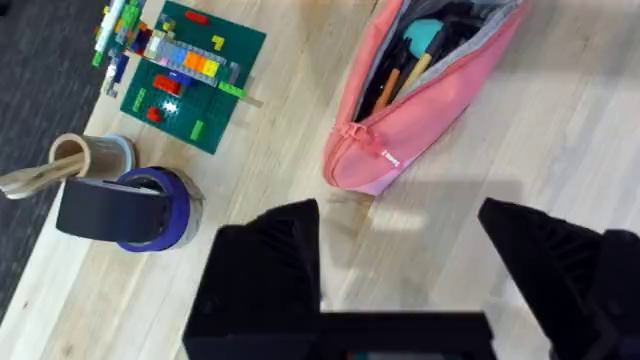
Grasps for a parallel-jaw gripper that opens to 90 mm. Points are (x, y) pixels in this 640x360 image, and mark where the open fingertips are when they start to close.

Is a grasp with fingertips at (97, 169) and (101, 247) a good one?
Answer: Yes

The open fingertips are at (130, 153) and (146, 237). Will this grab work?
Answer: No

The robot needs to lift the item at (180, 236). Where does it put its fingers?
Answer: [[109, 250], [114, 172]]

